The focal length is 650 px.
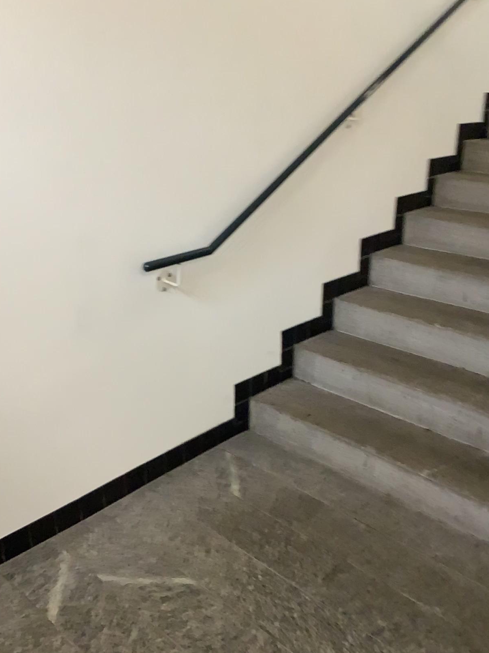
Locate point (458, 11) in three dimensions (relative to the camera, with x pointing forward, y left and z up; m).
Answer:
(3.41, -1.12, 1.64)

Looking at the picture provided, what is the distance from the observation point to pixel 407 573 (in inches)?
81.3

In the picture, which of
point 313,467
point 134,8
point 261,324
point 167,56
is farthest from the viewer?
point 261,324

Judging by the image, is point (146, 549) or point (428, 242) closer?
point (146, 549)

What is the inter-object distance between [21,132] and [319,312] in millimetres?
1742

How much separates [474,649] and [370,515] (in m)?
0.60

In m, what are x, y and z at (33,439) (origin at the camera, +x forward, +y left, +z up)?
(2.08, 0.68, -0.37)

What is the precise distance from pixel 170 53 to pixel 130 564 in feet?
5.44

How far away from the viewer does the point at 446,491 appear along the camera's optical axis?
228 cm

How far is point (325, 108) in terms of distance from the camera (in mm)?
2783

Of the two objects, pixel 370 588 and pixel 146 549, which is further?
pixel 146 549

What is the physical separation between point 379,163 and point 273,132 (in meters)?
0.86

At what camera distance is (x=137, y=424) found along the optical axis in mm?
2423

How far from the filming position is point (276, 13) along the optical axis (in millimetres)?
2419

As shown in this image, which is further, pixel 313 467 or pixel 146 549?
pixel 313 467

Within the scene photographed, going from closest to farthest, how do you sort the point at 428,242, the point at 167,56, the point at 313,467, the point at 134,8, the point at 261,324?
the point at 134,8 < the point at 167,56 < the point at 313,467 < the point at 261,324 < the point at 428,242

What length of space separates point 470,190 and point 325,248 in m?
1.04

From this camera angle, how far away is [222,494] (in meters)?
2.45

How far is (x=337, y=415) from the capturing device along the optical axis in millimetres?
2726

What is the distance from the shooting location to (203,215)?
2406mm

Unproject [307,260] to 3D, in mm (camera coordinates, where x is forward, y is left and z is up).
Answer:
(2969, -285, 301)

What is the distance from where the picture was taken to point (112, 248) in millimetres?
2133

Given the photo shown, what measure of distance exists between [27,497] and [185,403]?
0.72 metres
